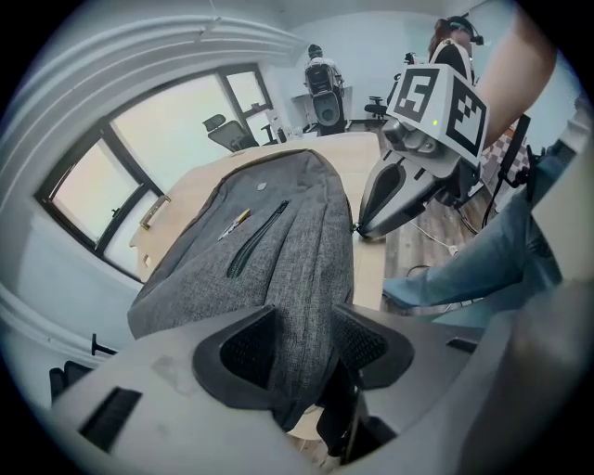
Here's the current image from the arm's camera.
* **the surface at [410, 173] depth (from camera):** 11.3cm
* **the surface at [180, 158] vs the surface at [287, 260] closest:** the surface at [287, 260]
* **farther one between the grey fabric at [303, 278] and the surface at [254, 177]:** the surface at [254, 177]
* **closer one (the surface at [403, 215], the surface at [197, 125]):** the surface at [403, 215]
* **the surface at [356, 130] distance from lens:** 233.0cm
